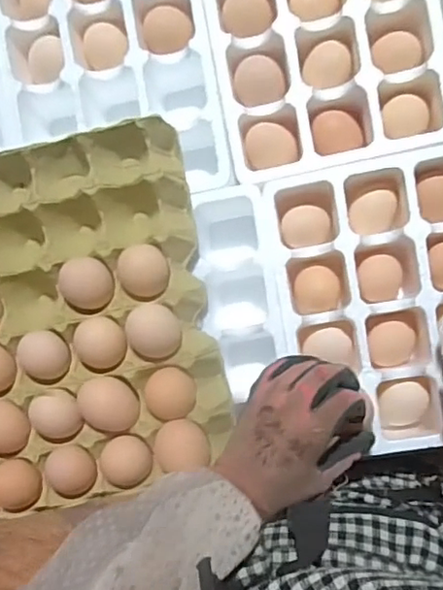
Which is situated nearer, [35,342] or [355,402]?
[355,402]

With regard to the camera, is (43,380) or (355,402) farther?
(43,380)

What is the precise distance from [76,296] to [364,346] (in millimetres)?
242

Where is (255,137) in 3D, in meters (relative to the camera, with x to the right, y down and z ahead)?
(0.031, -0.135, 0.534)

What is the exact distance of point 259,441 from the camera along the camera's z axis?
405 mm

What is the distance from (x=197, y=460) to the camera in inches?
17.92

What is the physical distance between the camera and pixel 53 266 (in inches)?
19.00

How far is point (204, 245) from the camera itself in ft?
1.873

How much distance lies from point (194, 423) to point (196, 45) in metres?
0.317

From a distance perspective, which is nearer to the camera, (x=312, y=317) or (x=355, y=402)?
(x=355, y=402)

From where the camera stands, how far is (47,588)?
1.121 feet

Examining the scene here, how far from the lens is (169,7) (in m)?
0.549

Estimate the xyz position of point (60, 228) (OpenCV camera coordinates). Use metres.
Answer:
(-0.136, -0.054, 0.512)

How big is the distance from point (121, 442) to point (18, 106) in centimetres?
31.1

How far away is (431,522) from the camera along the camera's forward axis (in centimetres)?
38.2

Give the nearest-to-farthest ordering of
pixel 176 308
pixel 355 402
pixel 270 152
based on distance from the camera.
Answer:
pixel 355 402, pixel 176 308, pixel 270 152

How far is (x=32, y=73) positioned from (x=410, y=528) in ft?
1.681

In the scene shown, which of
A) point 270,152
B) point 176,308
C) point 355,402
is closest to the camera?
point 355,402

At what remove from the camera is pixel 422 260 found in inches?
19.05

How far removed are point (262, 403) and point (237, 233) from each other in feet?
0.674

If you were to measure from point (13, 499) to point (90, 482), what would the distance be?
6.7 cm

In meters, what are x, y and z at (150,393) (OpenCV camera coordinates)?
(-0.057, 0.080, 0.466)

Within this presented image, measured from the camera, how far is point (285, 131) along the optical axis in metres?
0.523
